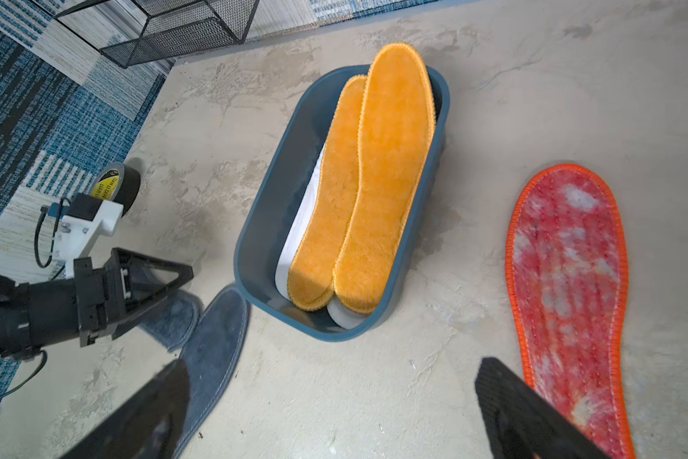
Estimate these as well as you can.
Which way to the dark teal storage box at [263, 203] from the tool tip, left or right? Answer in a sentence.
I'm going with left.
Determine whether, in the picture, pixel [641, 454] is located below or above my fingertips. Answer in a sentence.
Pixel [641, 454] appears below the fingertips in the picture.
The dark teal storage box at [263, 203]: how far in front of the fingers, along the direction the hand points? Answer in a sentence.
I'd say 9 inches.
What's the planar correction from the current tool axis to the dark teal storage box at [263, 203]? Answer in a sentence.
Move the gripper 3 inches to the left and 2 inches down.
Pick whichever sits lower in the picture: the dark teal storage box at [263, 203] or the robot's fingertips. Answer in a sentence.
The robot's fingertips are lower in the picture.
